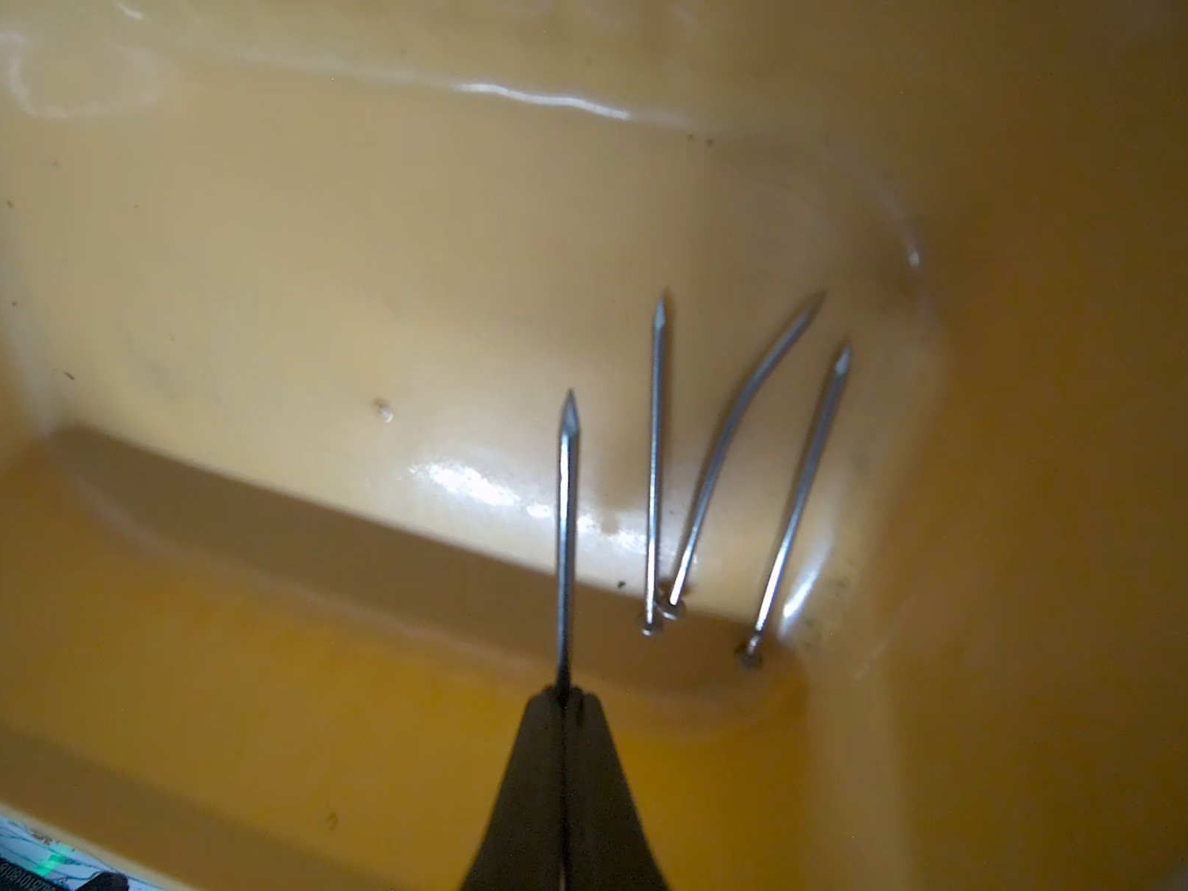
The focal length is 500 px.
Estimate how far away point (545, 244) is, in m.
0.097
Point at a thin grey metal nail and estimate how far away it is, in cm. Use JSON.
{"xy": [811, 459], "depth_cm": 10.1}
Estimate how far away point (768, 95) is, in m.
0.080
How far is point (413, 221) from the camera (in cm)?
10.2
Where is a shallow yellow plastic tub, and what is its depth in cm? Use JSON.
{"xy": [272, 249], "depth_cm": 11.2}
